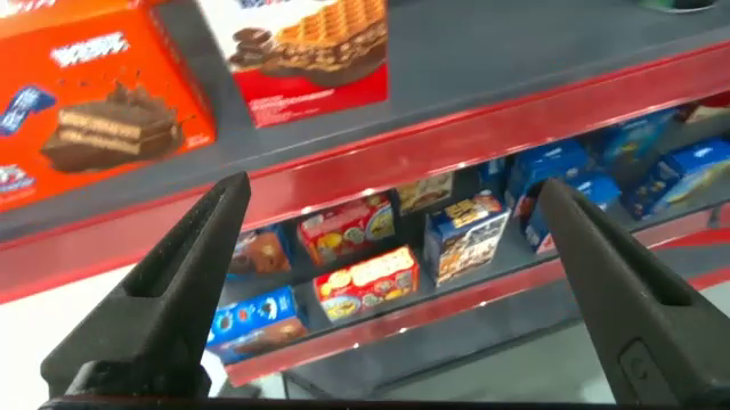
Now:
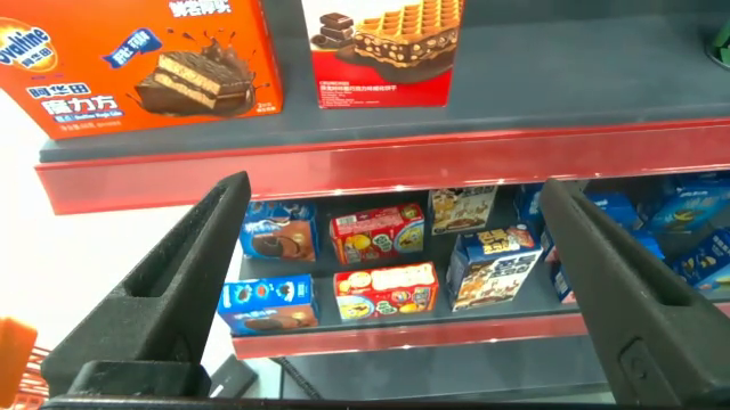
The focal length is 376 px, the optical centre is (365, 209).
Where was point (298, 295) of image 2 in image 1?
[281, 310]
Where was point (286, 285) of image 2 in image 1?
[267, 302]
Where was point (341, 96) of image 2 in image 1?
[277, 111]
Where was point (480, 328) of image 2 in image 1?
[468, 296]
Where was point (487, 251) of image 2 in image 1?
[458, 224]
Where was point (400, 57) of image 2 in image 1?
[331, 60]
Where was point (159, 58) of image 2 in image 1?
[58, 115]
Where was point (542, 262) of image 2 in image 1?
[511, 220]
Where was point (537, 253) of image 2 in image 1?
[506, 215]
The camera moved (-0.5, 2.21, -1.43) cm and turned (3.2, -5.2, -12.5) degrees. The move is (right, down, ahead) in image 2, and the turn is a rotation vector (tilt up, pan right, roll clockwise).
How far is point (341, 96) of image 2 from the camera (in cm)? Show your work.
Same point in image 1: (277, 111)
Lens distortion: small
Without the rotation = (277, 111) rotated by (-3.2, 5.2, 12.5) degrees = (333, 122)
Disparity in y = 122 − 96 = 26 px
Pixels from centre = 122 − 209 = -87 px
Depth = (focal length × move down − pixels from centre × move ahead) ÷ disparity = (376 × 2.21 − (-87) × (-1.43)) ÷ 26 = (830.96 − 124.41) ÷ 26 = 706.55 ÷ 26 = 27.2 cm
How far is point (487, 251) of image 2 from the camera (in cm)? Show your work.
Same point in image 1: (458, 224)
Lens distortion: small
Without the rotation = (458, 224) rotated by (-3.2, 5.2, 12.5) degrees = (487, 270)
Disparity in y = 270 − 251 = 19 px
Pixels from centre = 270 − 209 = 61 px
Depth = (focal length × move down − pixels from centre × move ahead) ÷ disparity = (376 × 2.21 − 61 × (-1.43)) ÷ 19 = (830.96 − (-87.23)) ÷ 19 = 918.19 ÷ 19 = 48.3 cm
